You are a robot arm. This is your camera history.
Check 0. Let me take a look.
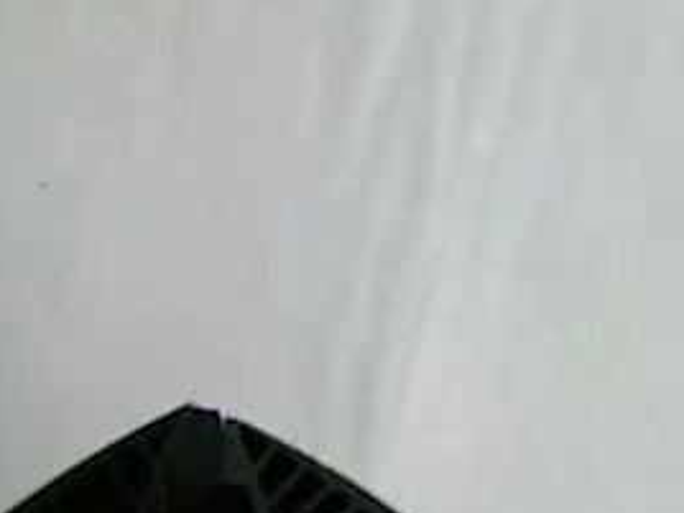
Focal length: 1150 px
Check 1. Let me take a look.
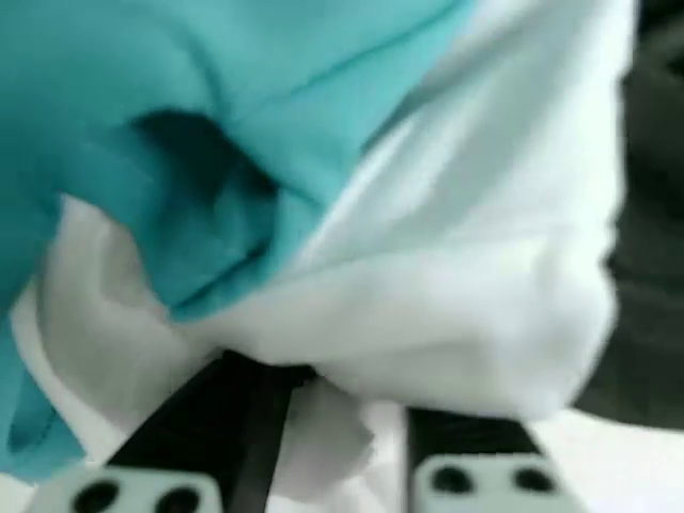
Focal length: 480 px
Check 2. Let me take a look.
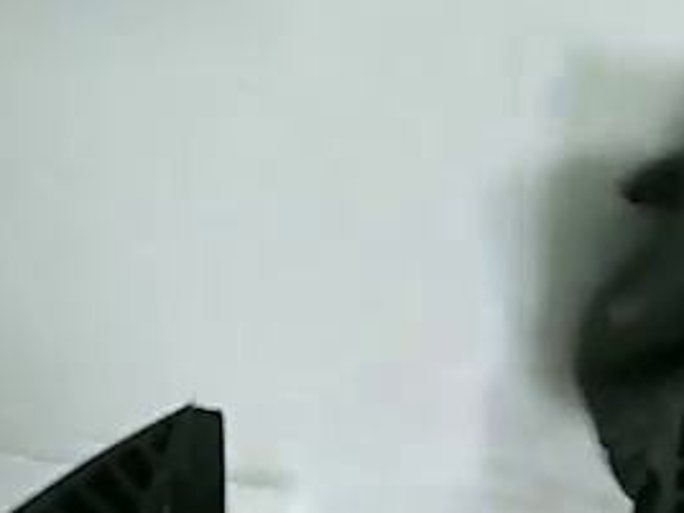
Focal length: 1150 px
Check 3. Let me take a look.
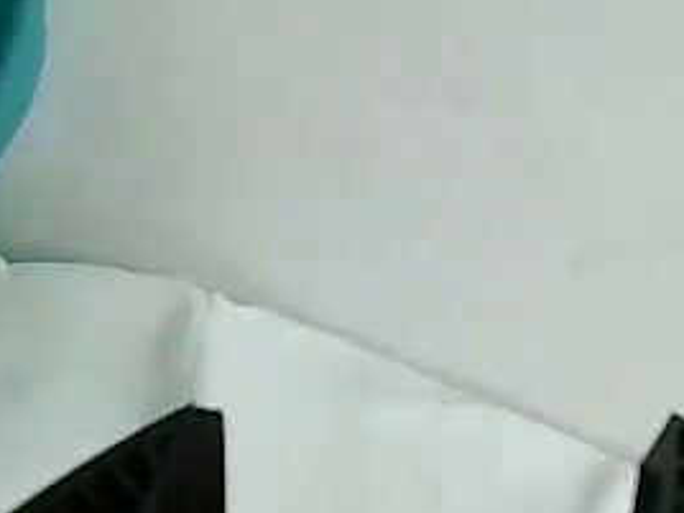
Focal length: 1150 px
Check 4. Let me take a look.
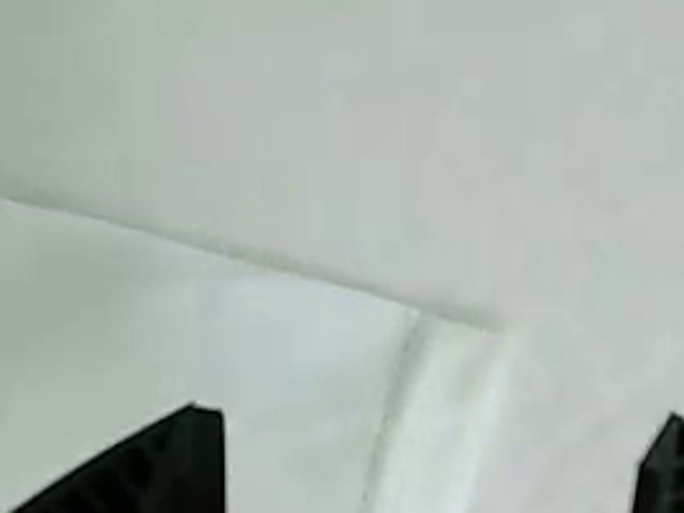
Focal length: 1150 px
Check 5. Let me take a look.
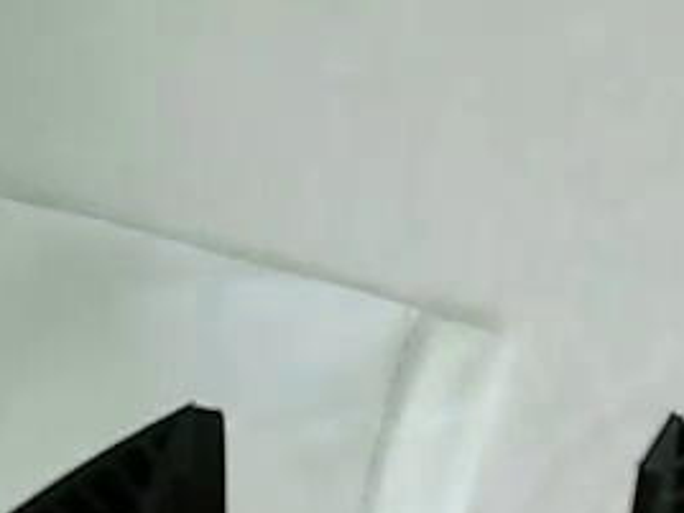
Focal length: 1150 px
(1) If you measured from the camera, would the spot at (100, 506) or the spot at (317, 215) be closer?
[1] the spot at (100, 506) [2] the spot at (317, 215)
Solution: 1
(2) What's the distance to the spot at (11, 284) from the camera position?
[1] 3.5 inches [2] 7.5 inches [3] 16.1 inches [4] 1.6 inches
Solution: 2
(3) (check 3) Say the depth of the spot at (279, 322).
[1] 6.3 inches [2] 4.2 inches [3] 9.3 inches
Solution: 3
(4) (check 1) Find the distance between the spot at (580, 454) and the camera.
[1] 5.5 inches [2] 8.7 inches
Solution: 1
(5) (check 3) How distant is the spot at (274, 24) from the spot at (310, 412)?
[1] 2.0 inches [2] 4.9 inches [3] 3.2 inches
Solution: 3
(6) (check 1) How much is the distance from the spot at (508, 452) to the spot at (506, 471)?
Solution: 0.4 inches
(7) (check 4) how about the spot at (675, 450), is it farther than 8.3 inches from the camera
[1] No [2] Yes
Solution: 1
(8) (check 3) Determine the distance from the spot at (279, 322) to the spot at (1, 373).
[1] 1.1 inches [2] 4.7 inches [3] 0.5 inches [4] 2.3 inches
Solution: 4
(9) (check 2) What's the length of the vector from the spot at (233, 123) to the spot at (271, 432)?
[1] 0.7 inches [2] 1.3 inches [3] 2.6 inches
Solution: 3
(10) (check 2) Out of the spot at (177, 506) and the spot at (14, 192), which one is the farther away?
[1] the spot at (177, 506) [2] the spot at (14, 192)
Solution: 2
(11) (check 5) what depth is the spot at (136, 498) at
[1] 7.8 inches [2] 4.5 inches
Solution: 2
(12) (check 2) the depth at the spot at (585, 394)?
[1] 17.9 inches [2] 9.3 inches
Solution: 2
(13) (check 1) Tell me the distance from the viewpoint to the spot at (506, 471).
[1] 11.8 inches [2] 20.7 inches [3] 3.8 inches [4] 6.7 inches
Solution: 3
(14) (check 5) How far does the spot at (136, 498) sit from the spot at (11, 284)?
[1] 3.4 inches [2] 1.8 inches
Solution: 1
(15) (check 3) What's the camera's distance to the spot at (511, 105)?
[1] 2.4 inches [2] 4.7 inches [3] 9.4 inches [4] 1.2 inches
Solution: 3
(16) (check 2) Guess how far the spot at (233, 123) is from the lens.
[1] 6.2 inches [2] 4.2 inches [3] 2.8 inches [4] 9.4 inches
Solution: 4
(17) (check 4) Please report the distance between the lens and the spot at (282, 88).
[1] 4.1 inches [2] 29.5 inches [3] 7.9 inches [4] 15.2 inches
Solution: 3
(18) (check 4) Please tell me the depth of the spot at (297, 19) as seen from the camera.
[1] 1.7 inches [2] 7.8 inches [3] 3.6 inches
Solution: 2
